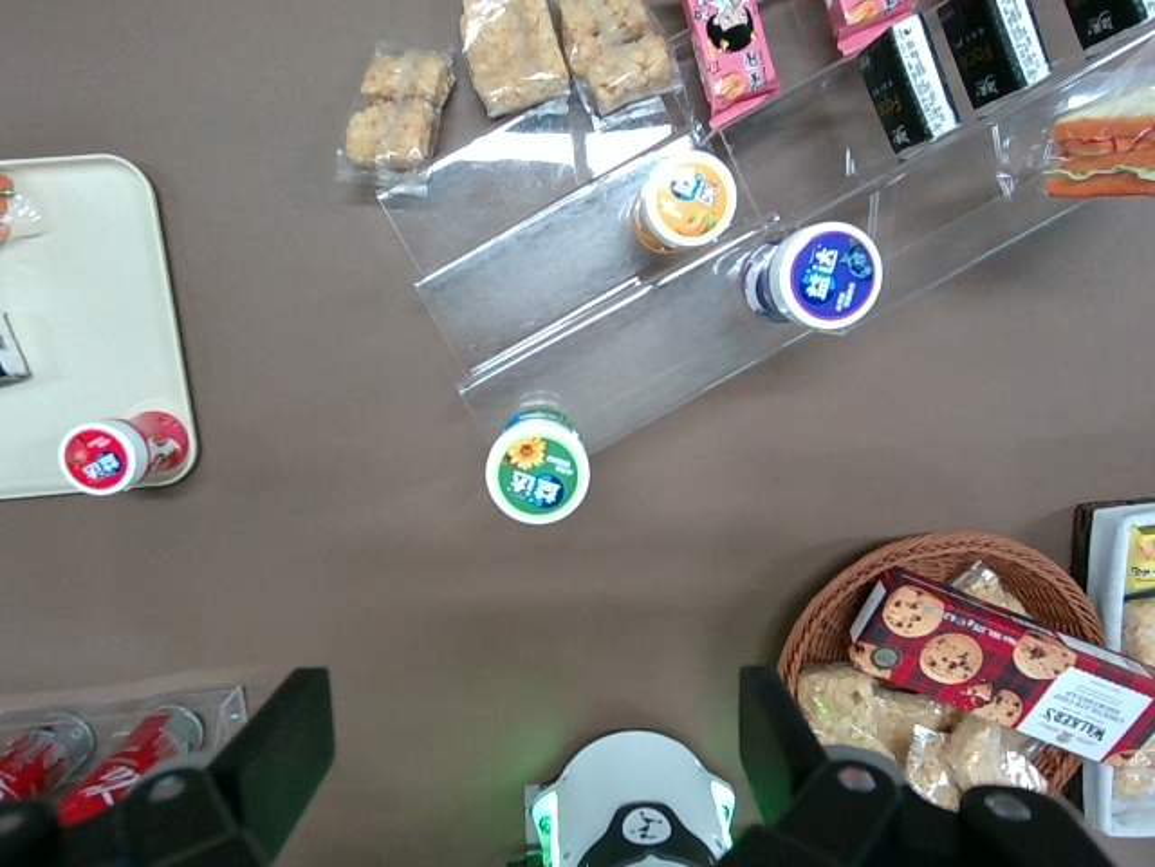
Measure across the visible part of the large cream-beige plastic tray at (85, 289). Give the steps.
Physical span ≈ 13.3 cm
Edge pixels: (13, 326), (177, 326)
Apparent span = 177 − 13 = 164 px
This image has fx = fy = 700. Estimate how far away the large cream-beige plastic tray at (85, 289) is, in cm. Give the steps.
Distance = focal length × physical span ÷ apparent span = 700 × 13.3 ÷ 164 = 56.8 cm
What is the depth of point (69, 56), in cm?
53.6
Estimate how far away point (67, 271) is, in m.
0.559
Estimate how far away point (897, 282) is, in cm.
58.9
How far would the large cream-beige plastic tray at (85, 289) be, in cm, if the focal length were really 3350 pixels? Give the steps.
Distance = focal length × physical span ÷ apparent span = 3350 × 13.3 ÷ 164 = 271.7 cm
